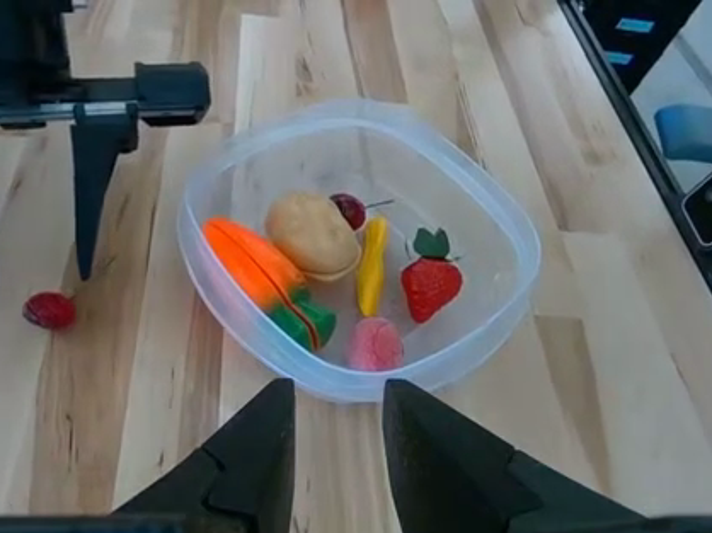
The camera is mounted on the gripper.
[request] I'm curious how wide the strawberry seen at column 433, row 280 is.
[reply] Around 1.2 in.
[request] How far back from the lens is the strawberry seen at column 433, row 280?
[reply] Around 11.7 in.
